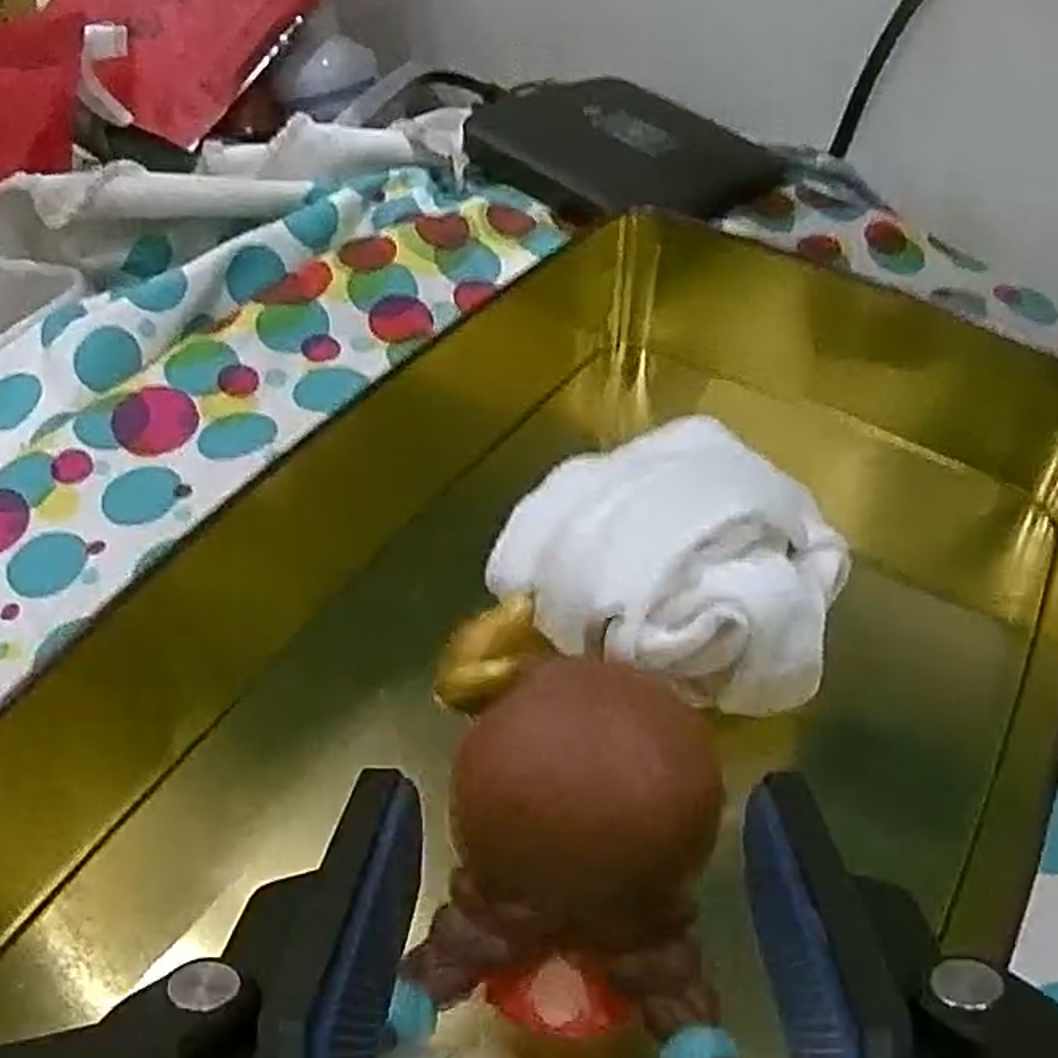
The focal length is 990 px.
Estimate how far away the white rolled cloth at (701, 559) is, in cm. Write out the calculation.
True size ≈ 6.8 cm
Edge pixels: (528, 493), (829, 609)
Size in the image = √((829 − 528)² + (609 − 493)²) = 323 px
Distance from the camera = focal length × true size ÷ size in the image = 990 × 6.8 ÷ 323 = 20.8 cm
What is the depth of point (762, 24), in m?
0.394
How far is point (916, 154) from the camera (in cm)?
38.6
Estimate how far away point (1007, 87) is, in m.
0.344
